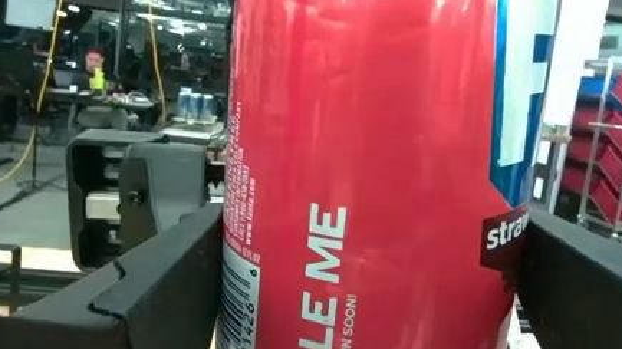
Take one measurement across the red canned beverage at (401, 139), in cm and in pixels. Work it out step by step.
Real span: about 5.5 cm
Opposite edges: (230, 132), (535, 146)
Span in pixels = sqrt((535 - 230)^2 + (146 - 132)^2) = 305 px
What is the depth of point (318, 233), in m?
0.078
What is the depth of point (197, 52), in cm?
363.2
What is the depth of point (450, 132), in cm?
7.5
